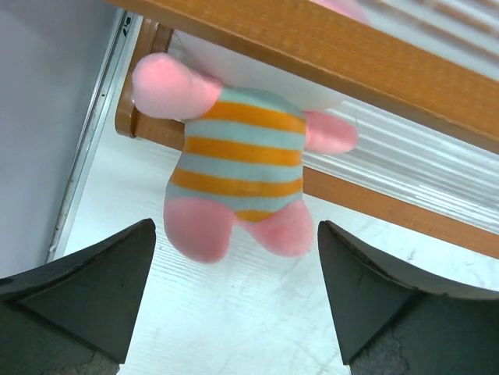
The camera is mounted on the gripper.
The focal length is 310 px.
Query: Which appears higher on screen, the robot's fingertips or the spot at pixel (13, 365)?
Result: the robot's fingertips
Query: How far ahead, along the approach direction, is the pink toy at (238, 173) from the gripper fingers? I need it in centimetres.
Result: 2.6
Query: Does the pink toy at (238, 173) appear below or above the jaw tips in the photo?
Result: above
